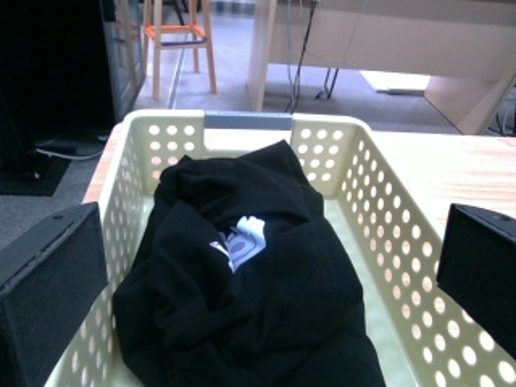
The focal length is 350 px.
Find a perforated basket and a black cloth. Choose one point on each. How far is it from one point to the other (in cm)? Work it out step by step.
Perforated basket: at (436, 350), depth ~ 21.0 cm
Black cloth: at (258, 326), depth ~ 18.1 cm
Offset across the image ~ 11.2 cm
Depth offset = 21.0 - 18.1 = 2.9 cm
Distance = sqrt(offset across the image**2 + depth offset**2) = sqrt(11.2**2 + 2.9**2) = 11.6 cm
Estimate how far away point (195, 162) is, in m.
0.261
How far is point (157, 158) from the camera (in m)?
0.318
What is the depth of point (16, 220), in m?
1.138
